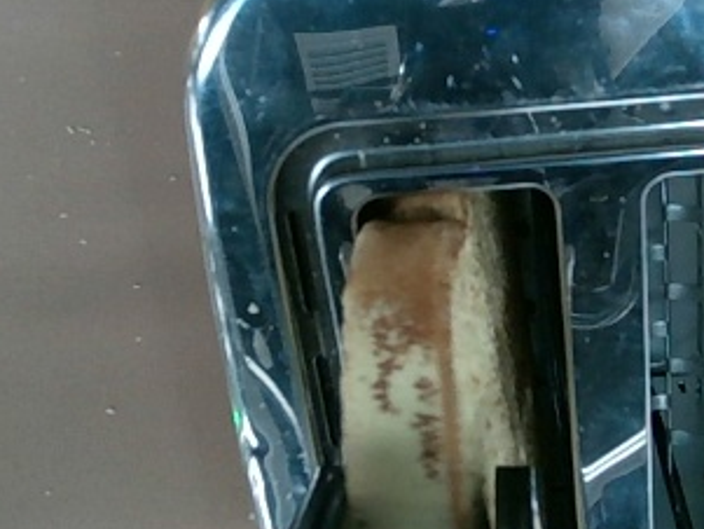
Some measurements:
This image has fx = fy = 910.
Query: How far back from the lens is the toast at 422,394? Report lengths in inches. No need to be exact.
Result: approx. 6in
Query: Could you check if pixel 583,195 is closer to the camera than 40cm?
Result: yes
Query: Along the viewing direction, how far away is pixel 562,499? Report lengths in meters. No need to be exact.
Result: approx. 0.19m
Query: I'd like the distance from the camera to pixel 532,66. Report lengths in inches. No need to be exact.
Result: approx. 6in
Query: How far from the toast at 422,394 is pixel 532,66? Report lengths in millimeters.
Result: approx. 57mm
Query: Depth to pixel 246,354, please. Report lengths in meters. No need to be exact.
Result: approx. 0.18m
